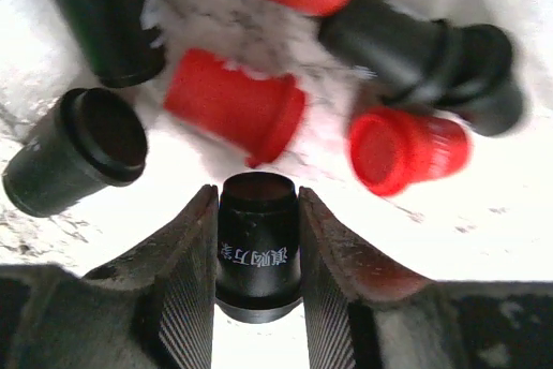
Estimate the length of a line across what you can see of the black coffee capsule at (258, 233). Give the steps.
True span ≈ 5.0 cm
Endpoints: (258, 172), (258, 322)
Span in pixels = 322 − 172 = 150 px
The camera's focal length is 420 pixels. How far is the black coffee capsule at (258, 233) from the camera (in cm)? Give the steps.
Distance from the camera = focal length × true span ÷ span in pixels = 420 × 5.0 ÷ 150 = 14.0 cm
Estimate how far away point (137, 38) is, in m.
0.121
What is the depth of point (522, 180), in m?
0.215
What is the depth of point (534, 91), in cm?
19.1
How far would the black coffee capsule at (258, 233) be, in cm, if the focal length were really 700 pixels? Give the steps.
Distance from the camera = focal length × true span ÷ span in pixels = 700 × 5.0 ÷ 150 = 23.3 cm
